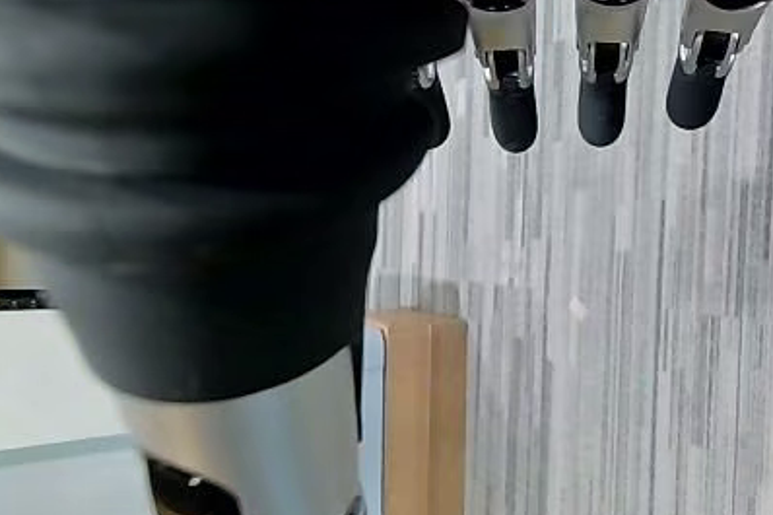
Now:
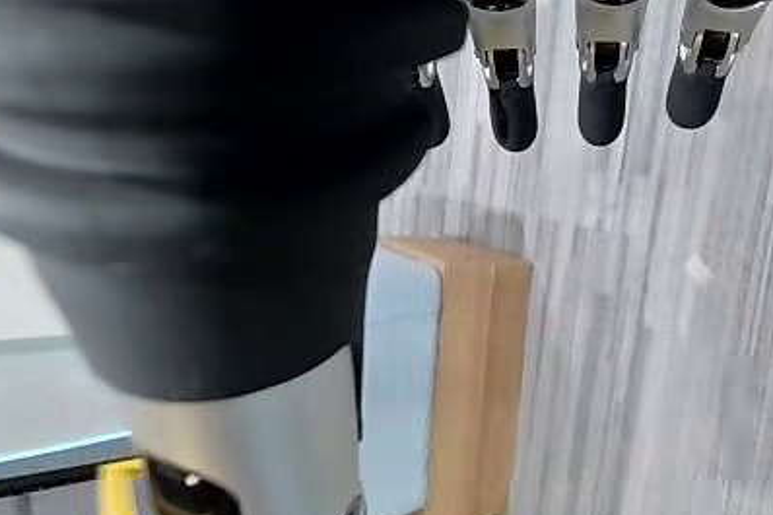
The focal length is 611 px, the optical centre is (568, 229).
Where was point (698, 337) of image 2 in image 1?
[583, 362]
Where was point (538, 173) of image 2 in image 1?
[466, 246]
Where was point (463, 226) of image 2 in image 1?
[414, 297]
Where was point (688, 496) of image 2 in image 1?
[590, 499]
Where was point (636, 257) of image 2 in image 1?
[537, 304]
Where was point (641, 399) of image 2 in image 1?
[551, 422]
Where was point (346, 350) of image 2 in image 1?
on the gripper
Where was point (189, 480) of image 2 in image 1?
on the gripper
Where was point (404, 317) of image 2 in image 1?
hidden
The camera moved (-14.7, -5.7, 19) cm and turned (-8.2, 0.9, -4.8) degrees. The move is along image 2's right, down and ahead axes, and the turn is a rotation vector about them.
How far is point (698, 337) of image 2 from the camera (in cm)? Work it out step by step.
In image 1: (583, 362)
Lens distortion: small
Without the rotation = (583, 362) rotated by (8.2, -0.9, 4.8) degrees = (566, 273)
Parallax in x = 566 - 698 = -132 px
Pixels from centre = 566 - 568 = -2 px
Depth = (focal length * move right - pixels from centre * move ahead) / parallax = (611 * (-14.7) - (-2) * 19) / (-132) = (-8981.7 - (-38)) / (-132) = -8943.7 / (-132) = 67.8 cm
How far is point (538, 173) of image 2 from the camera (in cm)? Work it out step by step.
In image 1: (466, 246)
Lens distortion: small
Without the rotation = (466, 246) rotated by (8.2, -0.9, 4.8) degrees = (458, 149)
Parallax in x = 458 - 538 = -80 px
Pixels from centre = 458 - 568 = -110 px
Depth = (focal length * move right - pixels from centre * move ahead) / parallax = (611 * (-14.7) - (-110) * 19) / (-80) = (-8981.7 - (-2090)) / (-80) = -6891.7 / (-80) = 86.1 cm
